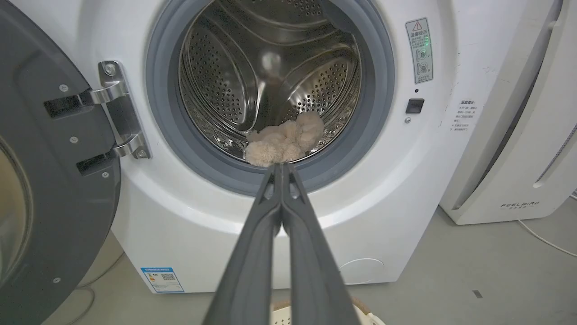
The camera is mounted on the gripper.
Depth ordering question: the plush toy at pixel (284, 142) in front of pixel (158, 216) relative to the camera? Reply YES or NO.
NO
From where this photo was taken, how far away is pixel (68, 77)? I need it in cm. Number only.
22.4
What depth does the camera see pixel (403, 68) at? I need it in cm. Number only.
29.4
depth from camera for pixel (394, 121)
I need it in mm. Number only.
335
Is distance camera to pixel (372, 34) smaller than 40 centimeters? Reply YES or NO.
YES
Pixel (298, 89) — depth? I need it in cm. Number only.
66.3
